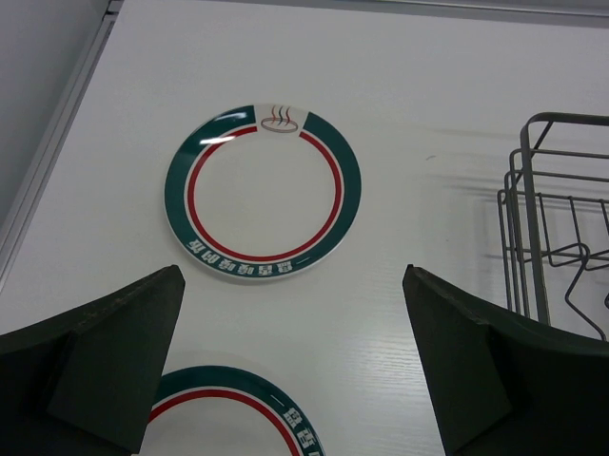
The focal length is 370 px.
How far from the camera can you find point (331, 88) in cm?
45.0

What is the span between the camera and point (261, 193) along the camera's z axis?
39.3 cm

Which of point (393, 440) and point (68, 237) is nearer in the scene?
point (393, 440)

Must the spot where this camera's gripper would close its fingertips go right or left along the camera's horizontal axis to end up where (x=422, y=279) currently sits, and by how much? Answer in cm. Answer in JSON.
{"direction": "right", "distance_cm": 4.6}

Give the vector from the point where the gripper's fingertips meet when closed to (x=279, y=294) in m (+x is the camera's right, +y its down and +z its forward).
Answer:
(-0.020, 0.044, 0.203)

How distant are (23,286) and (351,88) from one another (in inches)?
16.10

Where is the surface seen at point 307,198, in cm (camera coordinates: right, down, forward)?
(0.0, -3.2, 39.0)

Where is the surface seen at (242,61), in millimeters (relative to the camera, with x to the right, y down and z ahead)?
(-83, -212, 469)

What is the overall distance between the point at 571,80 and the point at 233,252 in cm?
45.5

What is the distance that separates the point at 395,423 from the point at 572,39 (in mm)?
520

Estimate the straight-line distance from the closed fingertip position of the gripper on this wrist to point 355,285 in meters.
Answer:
0.215

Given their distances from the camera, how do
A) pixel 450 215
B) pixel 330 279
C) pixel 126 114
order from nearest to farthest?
pixel 330 279
pixel 450 215
pixel 126 114

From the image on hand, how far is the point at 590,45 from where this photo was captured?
476 millimetres

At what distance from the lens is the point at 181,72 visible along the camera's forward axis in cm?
46.3

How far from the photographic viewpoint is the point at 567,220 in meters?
0.380

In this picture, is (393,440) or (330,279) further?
(330,279)

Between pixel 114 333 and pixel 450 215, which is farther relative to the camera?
pixel 450 215

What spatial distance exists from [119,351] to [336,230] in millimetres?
285

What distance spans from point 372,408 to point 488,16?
0.515 meters

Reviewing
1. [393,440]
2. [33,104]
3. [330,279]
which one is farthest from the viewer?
[33,104]

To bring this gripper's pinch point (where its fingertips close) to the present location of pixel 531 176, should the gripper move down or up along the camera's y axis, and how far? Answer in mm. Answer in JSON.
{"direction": "up", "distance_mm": 58}

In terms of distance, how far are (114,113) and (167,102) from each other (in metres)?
0.064

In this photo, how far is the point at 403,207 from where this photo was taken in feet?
1.269

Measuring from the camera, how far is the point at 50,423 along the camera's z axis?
7.4cm

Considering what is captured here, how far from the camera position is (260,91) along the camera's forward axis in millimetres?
449

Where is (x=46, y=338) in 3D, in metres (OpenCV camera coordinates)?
(-0.055, 0.023, 0.077)

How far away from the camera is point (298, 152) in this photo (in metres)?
0.413
